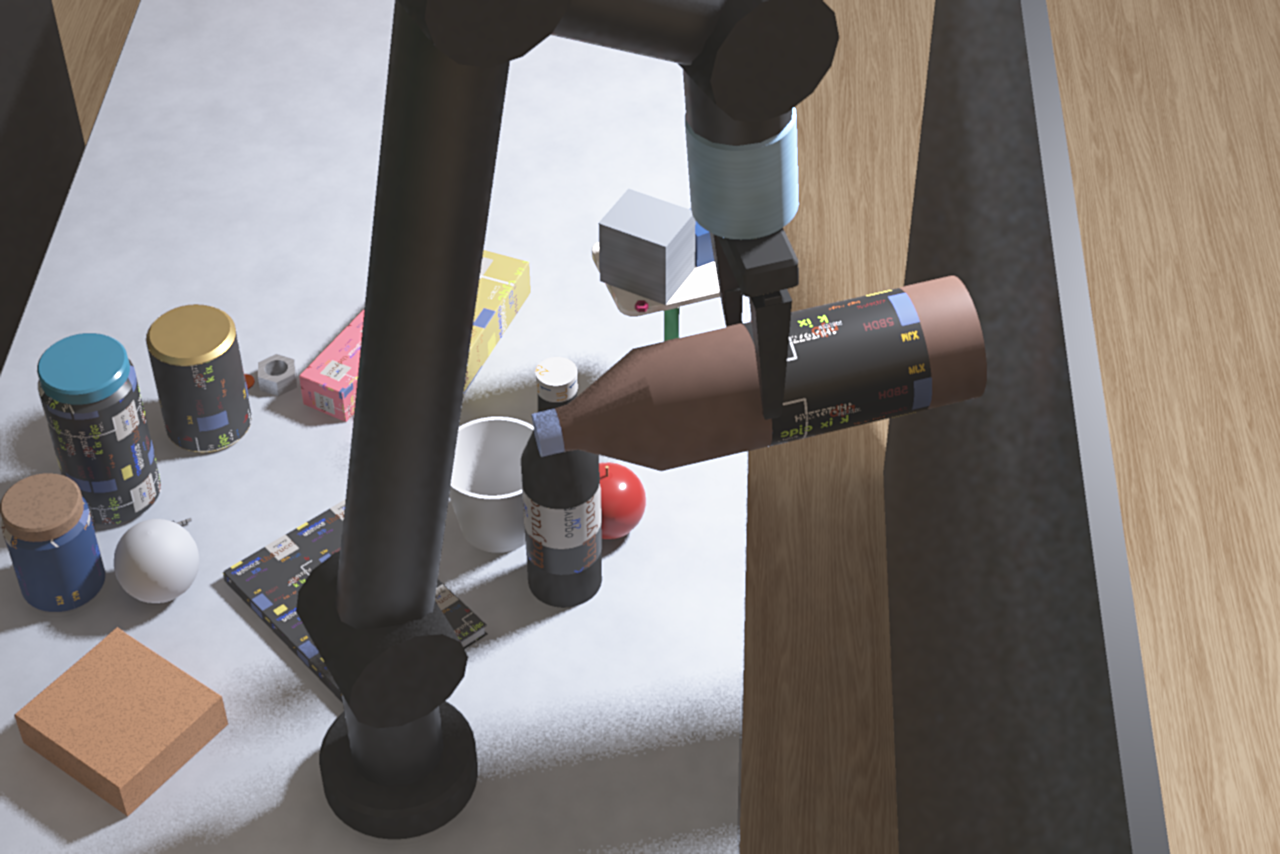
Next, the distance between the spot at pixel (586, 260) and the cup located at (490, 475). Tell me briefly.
approx 0.31 m
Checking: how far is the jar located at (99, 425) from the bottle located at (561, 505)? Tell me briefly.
0.38 m or so.
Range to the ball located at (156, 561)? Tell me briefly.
Its depth is about 1.68 m.
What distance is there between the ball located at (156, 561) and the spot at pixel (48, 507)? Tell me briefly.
About 0.09 m apart.
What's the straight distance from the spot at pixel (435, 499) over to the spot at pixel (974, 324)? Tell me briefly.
~0.39 m
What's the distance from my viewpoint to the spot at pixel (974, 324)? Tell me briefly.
I'd estimate 1.48 m.
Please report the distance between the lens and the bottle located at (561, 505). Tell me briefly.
Somewhere near 1.63 m.
